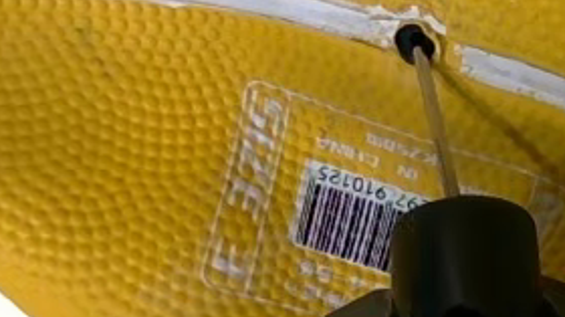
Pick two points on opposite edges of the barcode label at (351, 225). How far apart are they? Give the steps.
Real size ≈ 1.2 cm
Edges: (342, 257), (367, 178)
Apparent size = √((367 − 342)² + (257 − 178)²) = 83 px
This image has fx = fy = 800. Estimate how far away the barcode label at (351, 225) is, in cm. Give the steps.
Distance = focal length × real size / apparent size = 800 × 1.2 / 83 = 11.6 cm
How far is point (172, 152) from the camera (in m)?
0.12
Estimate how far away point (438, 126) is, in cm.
11.1
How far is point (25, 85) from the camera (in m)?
0.11
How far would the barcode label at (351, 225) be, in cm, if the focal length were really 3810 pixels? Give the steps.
Distance = focal length × real size / apparent size = 3810 × 1.2 / 83 = 55.1 cm
